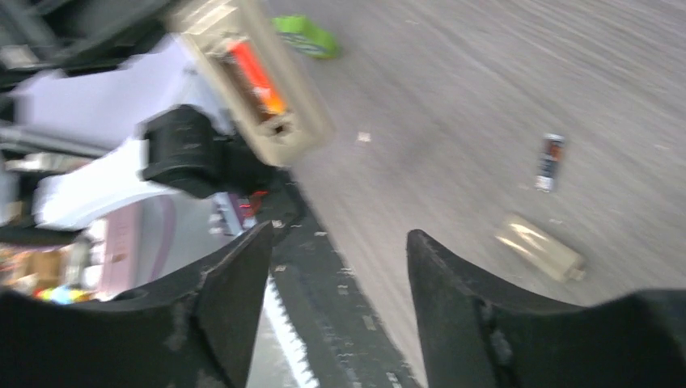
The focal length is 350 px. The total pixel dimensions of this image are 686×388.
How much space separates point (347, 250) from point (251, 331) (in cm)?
24.8

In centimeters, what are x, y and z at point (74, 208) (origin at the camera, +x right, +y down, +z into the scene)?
(-32.7, 1.6, 41.9)

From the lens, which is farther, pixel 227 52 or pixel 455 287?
pixel 227 52

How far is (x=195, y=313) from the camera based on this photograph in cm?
7.6

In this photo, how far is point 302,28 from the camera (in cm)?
36.8

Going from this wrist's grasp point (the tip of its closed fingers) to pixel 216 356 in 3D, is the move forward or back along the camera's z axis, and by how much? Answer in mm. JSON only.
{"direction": "back", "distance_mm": 61}

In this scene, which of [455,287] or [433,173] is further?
[433,173]

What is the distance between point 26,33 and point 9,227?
36.5 centimetres

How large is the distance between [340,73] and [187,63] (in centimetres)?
37.1

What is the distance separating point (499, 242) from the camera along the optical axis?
10.95 inches

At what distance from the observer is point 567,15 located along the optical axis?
271 millimetres

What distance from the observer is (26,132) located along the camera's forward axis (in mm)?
568

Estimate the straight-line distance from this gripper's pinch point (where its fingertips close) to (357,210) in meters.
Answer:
0.219

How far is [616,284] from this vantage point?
230 mm

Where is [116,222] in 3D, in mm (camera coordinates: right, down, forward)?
(-426, 51, 647)

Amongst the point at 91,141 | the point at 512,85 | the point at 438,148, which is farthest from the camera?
the point at 91,141

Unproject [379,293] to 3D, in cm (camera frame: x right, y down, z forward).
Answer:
(3.3, 9.5, 33.7)

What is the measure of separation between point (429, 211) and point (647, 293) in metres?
0.285

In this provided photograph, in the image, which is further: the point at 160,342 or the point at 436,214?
the point at 436,214

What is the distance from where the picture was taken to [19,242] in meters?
0.426

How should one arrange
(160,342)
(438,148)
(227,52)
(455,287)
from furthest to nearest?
(438,148) > (227,52) > (455,287) > (160,342)

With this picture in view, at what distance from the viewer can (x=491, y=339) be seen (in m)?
0.066

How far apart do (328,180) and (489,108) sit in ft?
0.601

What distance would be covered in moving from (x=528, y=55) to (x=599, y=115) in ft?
0.247

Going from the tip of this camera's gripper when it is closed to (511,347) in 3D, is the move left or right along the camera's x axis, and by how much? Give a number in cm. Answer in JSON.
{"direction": "right", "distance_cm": 3.1}

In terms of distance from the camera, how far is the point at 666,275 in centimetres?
21.6

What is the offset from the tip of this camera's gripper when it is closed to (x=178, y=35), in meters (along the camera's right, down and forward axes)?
(-0.089, -0.106, 0.043)
